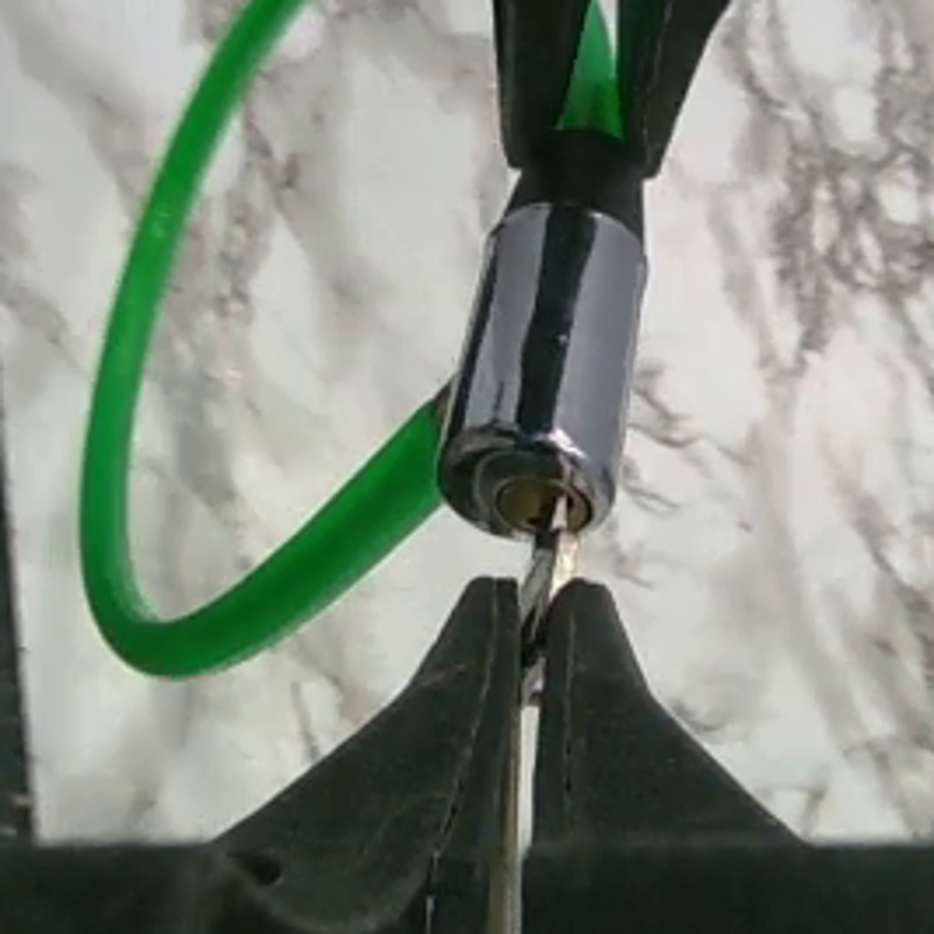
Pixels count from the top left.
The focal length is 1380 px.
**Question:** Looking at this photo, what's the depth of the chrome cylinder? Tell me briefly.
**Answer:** The range from the camera to the chrome cylinder is 15.6 cm.

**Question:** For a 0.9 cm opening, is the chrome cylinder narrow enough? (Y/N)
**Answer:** N

